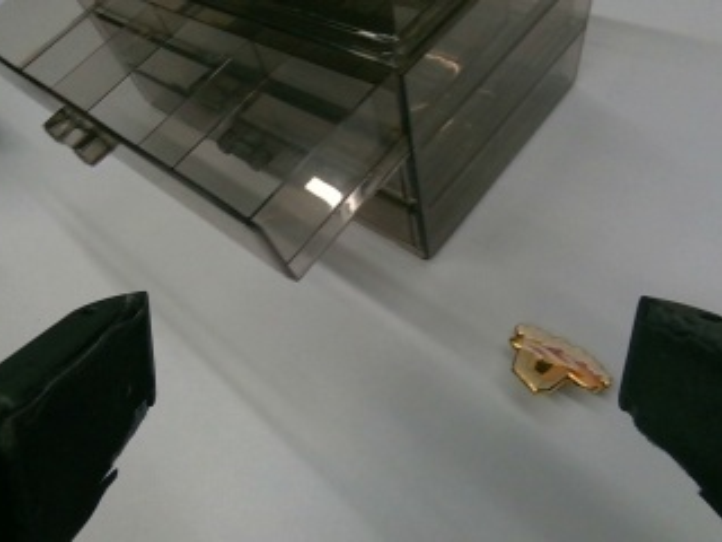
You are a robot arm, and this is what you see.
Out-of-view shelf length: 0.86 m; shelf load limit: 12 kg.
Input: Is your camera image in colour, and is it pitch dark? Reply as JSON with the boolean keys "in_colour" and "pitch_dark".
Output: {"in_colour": true, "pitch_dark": false}
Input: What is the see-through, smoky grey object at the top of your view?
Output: It is a transparent plastic drawer box with a drawer pulled open.
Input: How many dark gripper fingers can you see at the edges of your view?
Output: You can see two dark gripper fingers.
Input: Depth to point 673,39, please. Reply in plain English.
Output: Around 26.7 cm.
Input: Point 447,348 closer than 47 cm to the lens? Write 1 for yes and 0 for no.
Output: 1
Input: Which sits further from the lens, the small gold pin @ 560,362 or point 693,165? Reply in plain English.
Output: Point 693,165 is deeper.
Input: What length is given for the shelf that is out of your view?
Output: The shelf's length is given as 0.86 m.
